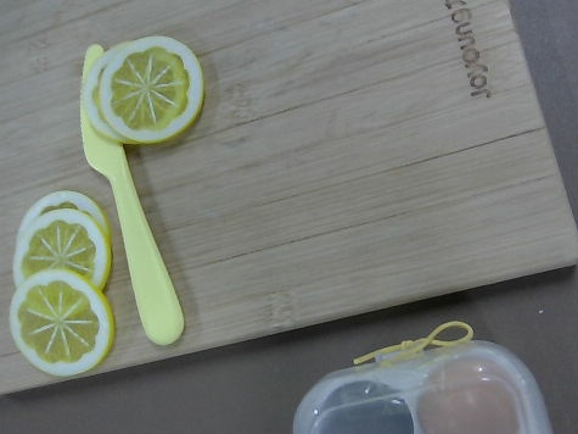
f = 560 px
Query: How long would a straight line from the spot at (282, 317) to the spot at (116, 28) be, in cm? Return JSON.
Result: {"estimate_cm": 20}
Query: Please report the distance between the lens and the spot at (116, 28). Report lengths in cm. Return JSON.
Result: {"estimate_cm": 34}
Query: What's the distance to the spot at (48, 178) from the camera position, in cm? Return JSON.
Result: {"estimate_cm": 34}
